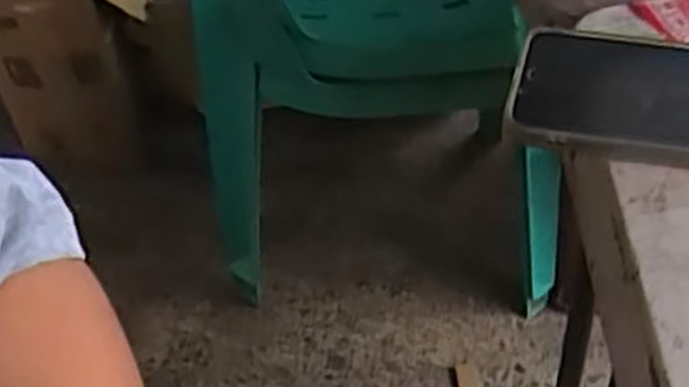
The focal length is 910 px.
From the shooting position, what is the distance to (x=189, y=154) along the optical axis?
1429 mm

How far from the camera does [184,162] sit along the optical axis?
1.436 metres

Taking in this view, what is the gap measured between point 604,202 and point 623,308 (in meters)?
0.052

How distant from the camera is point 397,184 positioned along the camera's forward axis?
1.458 metres

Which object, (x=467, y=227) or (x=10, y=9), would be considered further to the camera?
(x=467, y=227)

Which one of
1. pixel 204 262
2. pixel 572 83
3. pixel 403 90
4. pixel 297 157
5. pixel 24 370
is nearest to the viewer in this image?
pixel 24 370

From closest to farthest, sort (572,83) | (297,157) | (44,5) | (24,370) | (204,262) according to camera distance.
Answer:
(24,370) → (572,83) → (44,5) → (204,262) → (297,157)

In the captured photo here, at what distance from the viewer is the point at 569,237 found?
3.754 feet

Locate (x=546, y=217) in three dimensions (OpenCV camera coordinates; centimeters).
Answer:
(25.6, 3.0, 113.6)

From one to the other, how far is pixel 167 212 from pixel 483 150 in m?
0.515

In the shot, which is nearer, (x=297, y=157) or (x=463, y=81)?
(x=463, y=81)

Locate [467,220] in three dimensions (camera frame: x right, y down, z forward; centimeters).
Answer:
(19.0, 4.1, 139.2)

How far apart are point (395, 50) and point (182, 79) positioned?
1.819ft

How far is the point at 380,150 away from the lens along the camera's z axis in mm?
1479

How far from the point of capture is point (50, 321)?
33.2cm

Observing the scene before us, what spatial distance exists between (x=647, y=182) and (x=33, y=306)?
24.1cm

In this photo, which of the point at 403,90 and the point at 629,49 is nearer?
the point at 629,49

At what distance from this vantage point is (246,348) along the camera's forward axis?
1.228 meters

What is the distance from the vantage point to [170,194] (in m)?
1.473

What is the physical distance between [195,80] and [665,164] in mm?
1122

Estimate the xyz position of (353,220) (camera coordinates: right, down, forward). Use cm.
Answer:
(1.6, 4.3, 146.5)

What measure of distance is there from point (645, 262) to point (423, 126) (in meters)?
1.136

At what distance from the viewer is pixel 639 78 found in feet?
1.298
